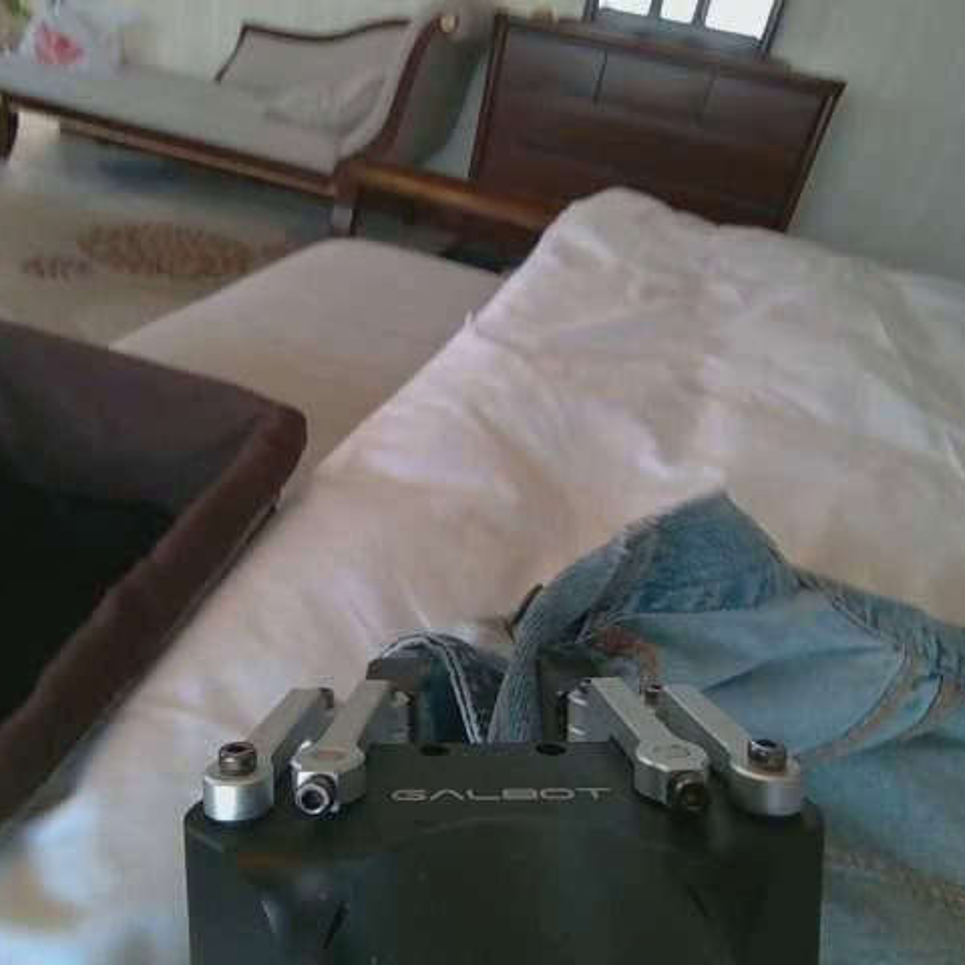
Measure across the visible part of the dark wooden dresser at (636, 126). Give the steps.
True span ~ 114.5 cm
Opposite edges: (484, 96), (812, 162)
Span in the image = sqrt((812 - 484)**2 + (162 - 96)**2) = 335 px
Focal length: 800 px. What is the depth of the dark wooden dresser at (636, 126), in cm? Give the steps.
Distance = focal length * true span / span in the image = 800 * 114.5 / 335 = 273.4 cm
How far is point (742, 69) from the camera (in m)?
2.567
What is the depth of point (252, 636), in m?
0.342
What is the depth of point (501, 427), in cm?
57.4
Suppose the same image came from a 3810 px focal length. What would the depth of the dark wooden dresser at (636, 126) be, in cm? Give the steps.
Distance = focal length * true span / span in the image = 3810 * 114.5 / 335 = 1302.2 cm
